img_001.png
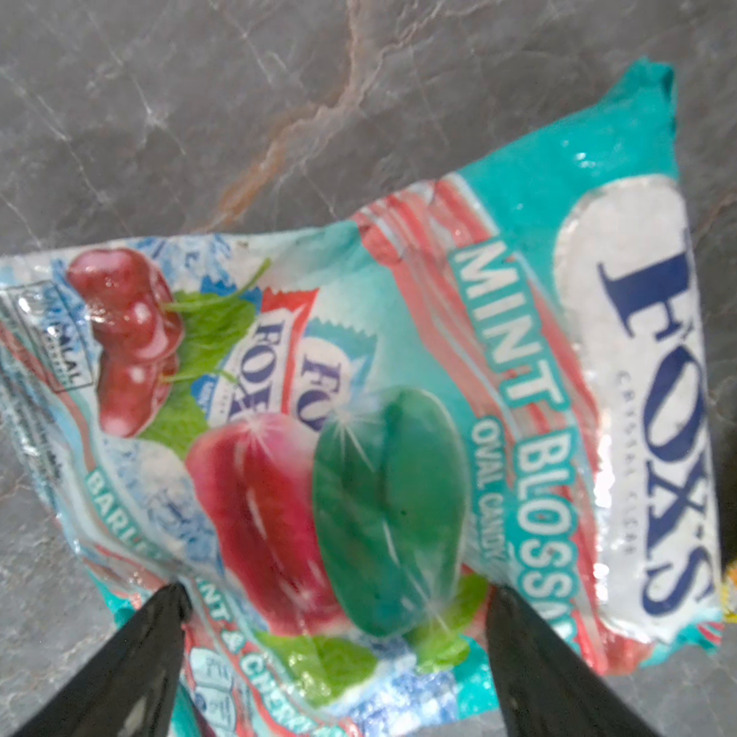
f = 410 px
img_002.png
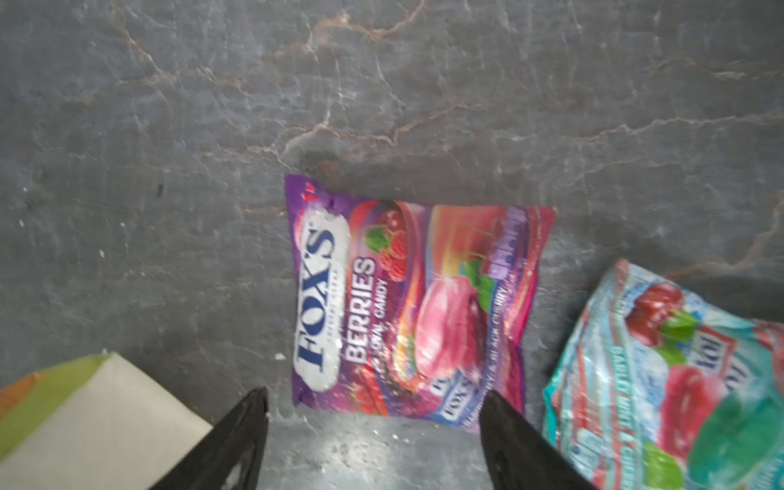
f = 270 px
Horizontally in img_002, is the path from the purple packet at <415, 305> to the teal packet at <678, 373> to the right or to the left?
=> right
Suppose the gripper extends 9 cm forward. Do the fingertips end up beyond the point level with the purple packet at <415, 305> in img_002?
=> yes
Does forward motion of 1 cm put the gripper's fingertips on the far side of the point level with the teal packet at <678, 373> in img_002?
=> no
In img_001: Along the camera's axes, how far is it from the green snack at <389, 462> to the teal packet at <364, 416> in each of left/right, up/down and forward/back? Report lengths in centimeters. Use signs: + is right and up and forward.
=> [-0.4, 0.8, 0.0]
